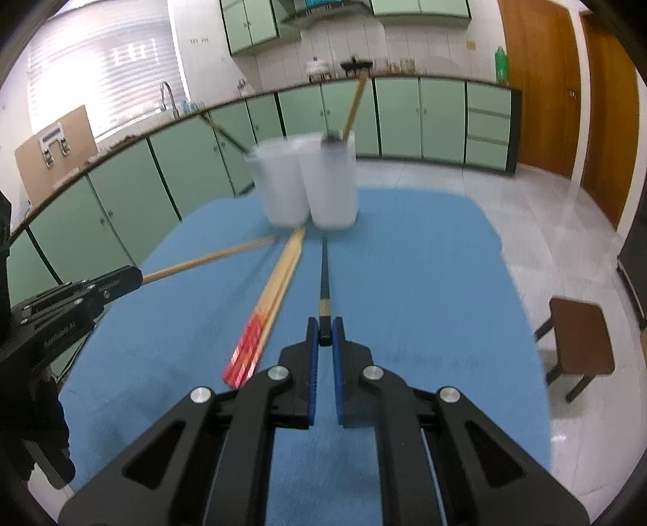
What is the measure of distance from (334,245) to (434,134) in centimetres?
186.0

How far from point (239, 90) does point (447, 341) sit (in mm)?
2824

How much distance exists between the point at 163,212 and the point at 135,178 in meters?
0.30

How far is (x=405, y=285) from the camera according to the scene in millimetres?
256

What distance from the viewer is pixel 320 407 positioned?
0.17 m

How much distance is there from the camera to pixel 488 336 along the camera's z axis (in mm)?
189

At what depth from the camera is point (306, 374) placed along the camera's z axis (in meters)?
0.08

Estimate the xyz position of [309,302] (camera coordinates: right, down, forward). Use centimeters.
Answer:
(-1.7, 4.0, 26.0)

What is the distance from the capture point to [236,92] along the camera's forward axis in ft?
6.75

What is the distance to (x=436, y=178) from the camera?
1.61 metres

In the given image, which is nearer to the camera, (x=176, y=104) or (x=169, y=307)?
(x=169, y=307)

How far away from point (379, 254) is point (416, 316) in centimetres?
10.1

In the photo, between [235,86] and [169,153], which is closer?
[169,153]

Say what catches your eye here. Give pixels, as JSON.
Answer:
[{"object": "brown stool", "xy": [578, 340]}, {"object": "black chopstick", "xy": [324, 279]}, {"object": "wooden chopstick", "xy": [210, 257]}]

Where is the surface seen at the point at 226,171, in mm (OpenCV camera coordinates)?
(-723, -683, 1626)

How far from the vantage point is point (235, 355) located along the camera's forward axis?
217 millimetres

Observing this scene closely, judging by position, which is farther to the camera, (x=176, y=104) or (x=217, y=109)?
(x=176, y=104)

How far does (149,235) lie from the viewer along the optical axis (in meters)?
1.21
